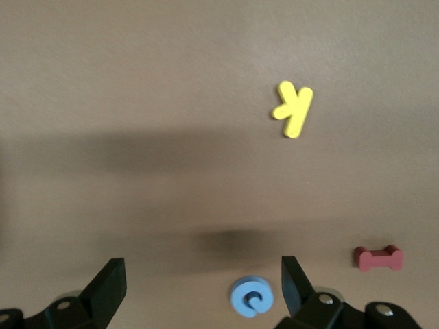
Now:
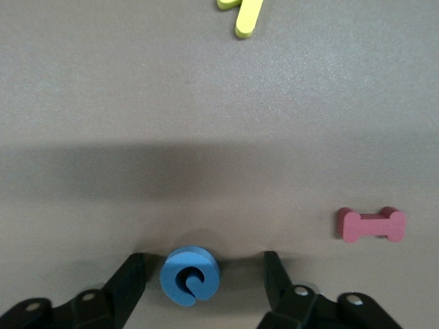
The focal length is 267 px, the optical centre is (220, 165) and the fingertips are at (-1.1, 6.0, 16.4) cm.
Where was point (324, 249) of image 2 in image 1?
[346, 276]
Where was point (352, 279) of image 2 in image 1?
[367, 296]
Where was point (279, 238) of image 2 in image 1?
[313, 268]
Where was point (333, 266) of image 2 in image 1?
[352, 286]
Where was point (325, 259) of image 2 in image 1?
[347, 283]
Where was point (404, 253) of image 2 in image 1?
[402, 277]
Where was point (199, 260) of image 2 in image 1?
[259, 287]
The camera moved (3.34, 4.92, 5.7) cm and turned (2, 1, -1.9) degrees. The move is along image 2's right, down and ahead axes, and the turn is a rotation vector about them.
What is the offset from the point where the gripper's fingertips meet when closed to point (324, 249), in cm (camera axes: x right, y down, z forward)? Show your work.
Same point in image 1: (346, 276)
Lens distortion: small
Corrected for the turn = (346, 276) rotated by (-2, -1, 1.9) degrees = (338, 290)
Parallax in y = 290 - 249 = 41 px
Pixels from centre = 290 - 165 = 125 px
Depth = (focal length * move down - pixels from centre * move ahead) / parallax = (267 * 4.92 - 125 * 5.7) / 41 = (1313.64 - 712.5) / 41 = 601.14 / 41 = 14.7 cm
Right of the camera = (x - centre x) * depth / focal length = (324 - 220) * 14.7 / 267 = 5.7 cm
Down from the camera = (y - centre y) * depth / focal length = (249 - 165) * 14.7 / 267 = 4.6 cm
From the fingertips = (right, down, depth) - fingertips = (5.7, 4.6, 14.7) - (-1.1, 6.0, 16.4) = (6.8, -1.4, -1.7) cm
Between the fingers? no
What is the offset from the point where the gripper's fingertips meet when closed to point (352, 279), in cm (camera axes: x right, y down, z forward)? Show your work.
Same point in image 1: (367, 296)
Lens distortion: small
Corrected for the turn = (367, 296) rotated by (-2, -1, 1.9) degrees = (359, 311)
Parallax in y = 311 - 279 = 32 px
Pixels from centre = 311 - 165 = 146 px
Depth = (focal length * move down - pixels from centre * move ahead) / parallax = (267 * 4.92 - 146 * 5.7) / 32 = (1313.64 - 832.2) / 32 = 481.44 / 32 = 15.0 cm
Right of the camera = (x - centre x) * depth / focal length = (352 - 220) * 15.0 / 267 = 7.4 cm
Down from the camera = (y - centre y) * depth / focal length = (279 - 165) * 15.0 / 267 = 6.4 cm
From the fingertips = (right, down, depth) - fingertips = (7.4, 6.4, 15.0) - (-1.1, 6.0, 16.4) = (8.5, 0.4, -1.4) cm
Between the fingers? no
